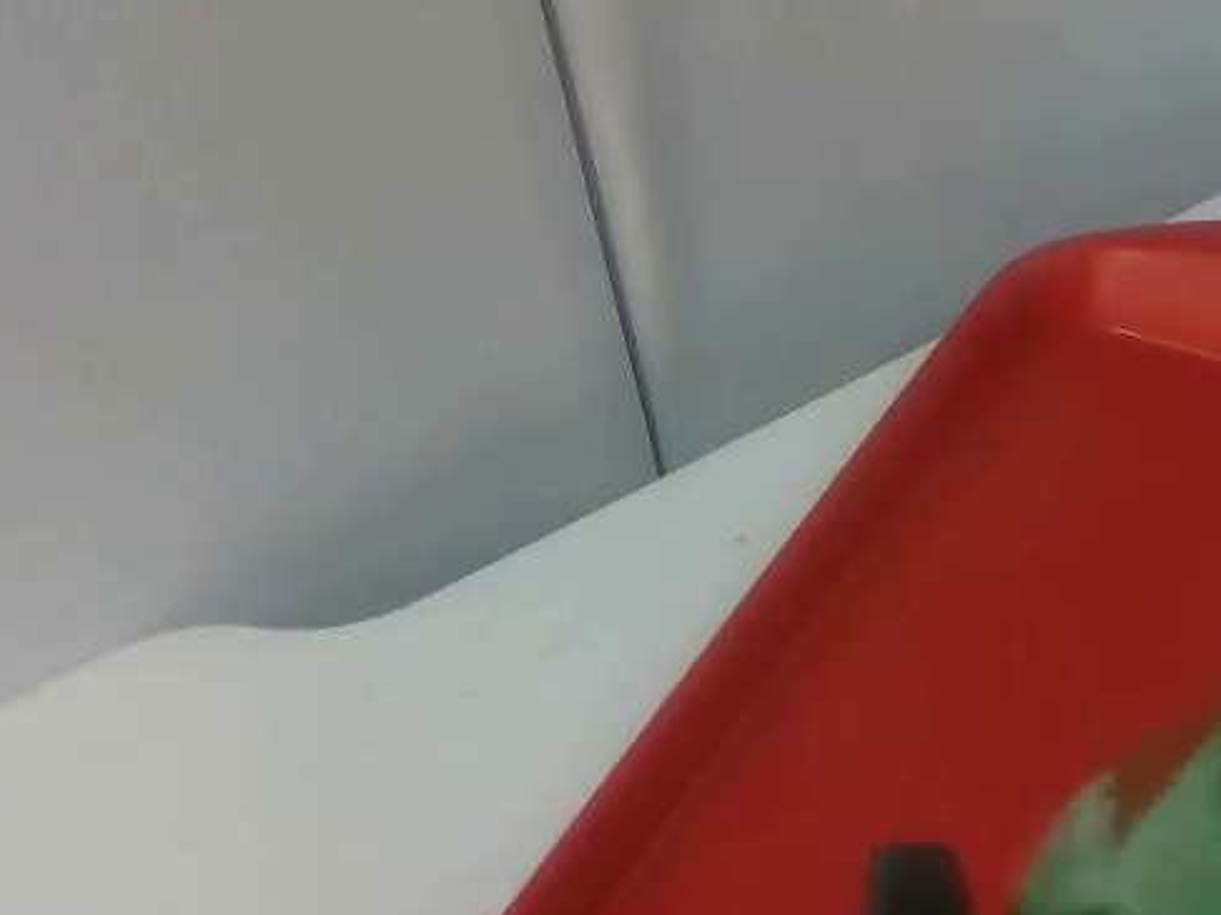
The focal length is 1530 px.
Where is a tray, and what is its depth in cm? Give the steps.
Pixel: (1104, 495)
Edges: (766, 575), (1062, 802)
Span in the image = √((1062 - 766)² + (802 - 575)²) = 373 px
True span ≈ 7.8 cm
Depth = focal length × true span / span in the image = 1530 × 7.8 / 373 = 32.0 cm
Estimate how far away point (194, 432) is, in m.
0.34
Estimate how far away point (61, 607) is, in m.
0.35
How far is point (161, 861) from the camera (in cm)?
31.8
